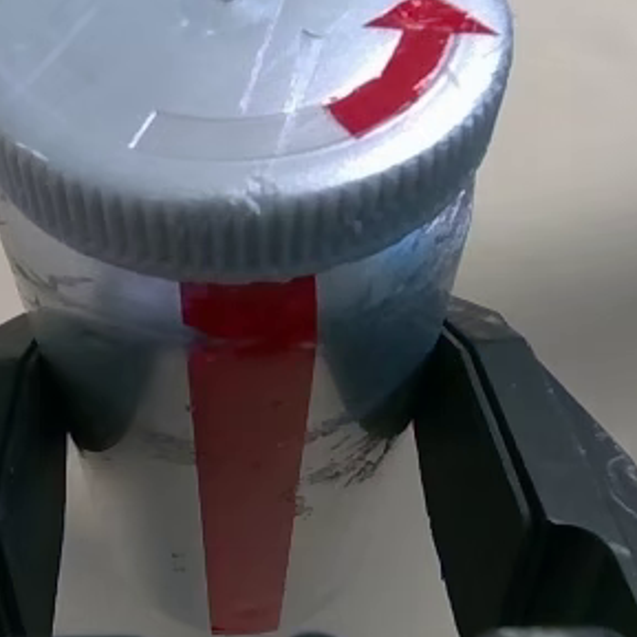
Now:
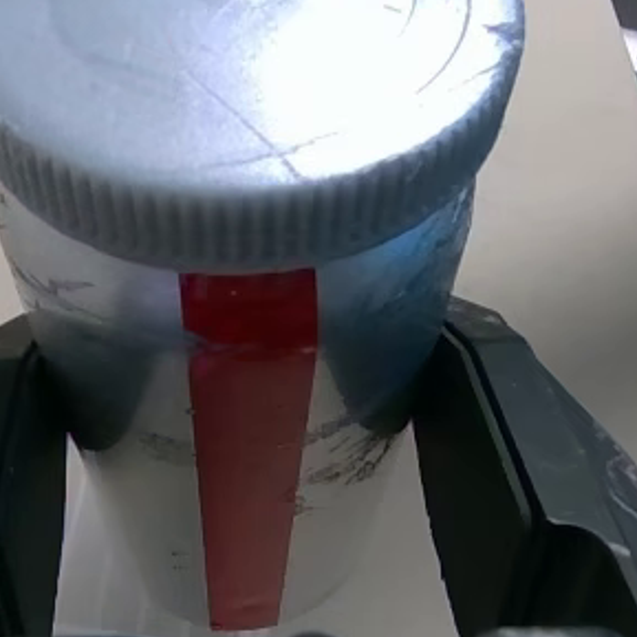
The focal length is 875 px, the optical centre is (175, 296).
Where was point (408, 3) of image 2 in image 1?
moved
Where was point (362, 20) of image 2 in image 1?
moved
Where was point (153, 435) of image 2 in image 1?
on the gripper
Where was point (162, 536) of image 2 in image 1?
on the gripper
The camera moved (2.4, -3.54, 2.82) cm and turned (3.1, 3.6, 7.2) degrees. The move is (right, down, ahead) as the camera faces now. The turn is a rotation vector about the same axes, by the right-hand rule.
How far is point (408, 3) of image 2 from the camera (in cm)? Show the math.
In image 1: it moved, so can't triangulate
Estimated depth ~ 7.2 cm
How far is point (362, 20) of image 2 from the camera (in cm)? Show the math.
In image 1: it moved, so can't triangulate
Estimated depth ~ 7.0 cm
